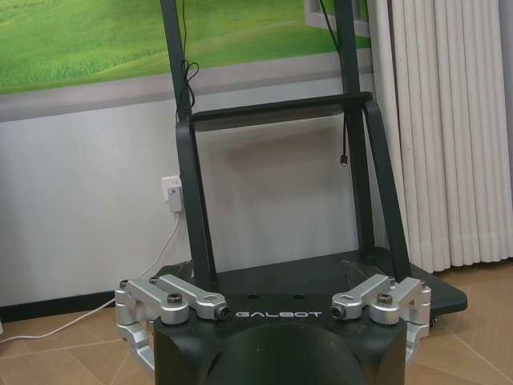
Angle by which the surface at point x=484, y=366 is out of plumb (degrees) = 90
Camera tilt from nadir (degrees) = 82
